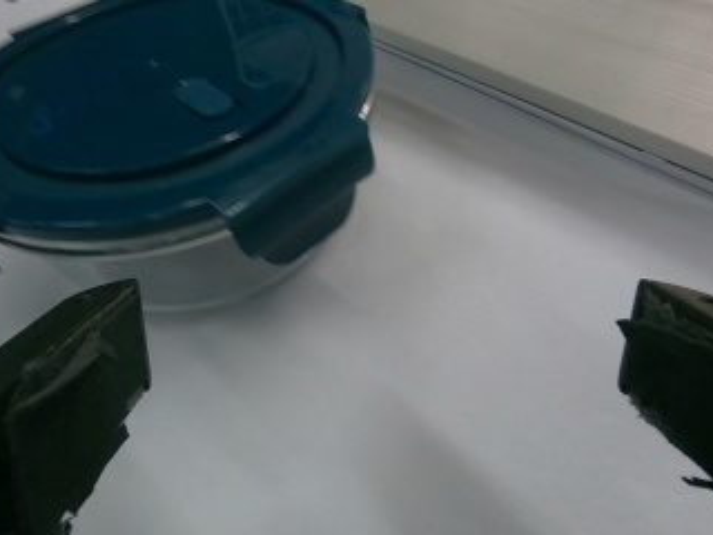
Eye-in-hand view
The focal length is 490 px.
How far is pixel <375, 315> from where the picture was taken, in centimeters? Depth: 17.9 centimeters.
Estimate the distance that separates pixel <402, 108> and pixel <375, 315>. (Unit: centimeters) Approximately 12.9 centimeters.
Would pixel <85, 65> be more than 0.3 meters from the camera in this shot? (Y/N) N.
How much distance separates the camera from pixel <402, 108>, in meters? I'd estimate 0.257 meters.
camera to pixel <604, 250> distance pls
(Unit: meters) 0.193 meters.
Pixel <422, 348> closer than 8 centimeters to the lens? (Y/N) N.
